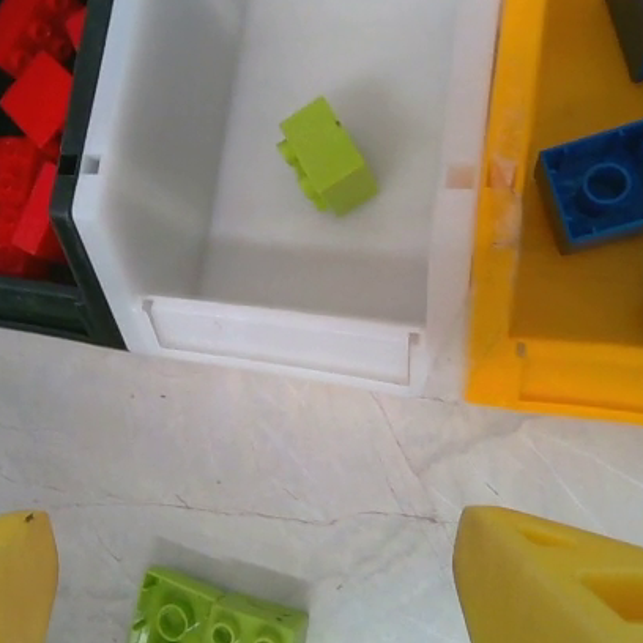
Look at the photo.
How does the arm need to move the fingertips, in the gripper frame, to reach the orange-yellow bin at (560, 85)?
Right 11.1 centimeters, up 4.7 centimeters, forward 16.4 centimeters.
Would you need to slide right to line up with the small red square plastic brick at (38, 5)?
No.
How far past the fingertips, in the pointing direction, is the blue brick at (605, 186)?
12.2 centimeters.
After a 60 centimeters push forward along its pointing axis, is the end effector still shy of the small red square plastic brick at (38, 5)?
No.
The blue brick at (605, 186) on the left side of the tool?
No.
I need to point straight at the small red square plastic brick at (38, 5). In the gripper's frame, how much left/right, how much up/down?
Left 9.6 centimeters, up 7.2 centimeters.
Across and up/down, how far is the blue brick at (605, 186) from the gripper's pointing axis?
Right 11.2 centimeters, up 2.1 centimeters.
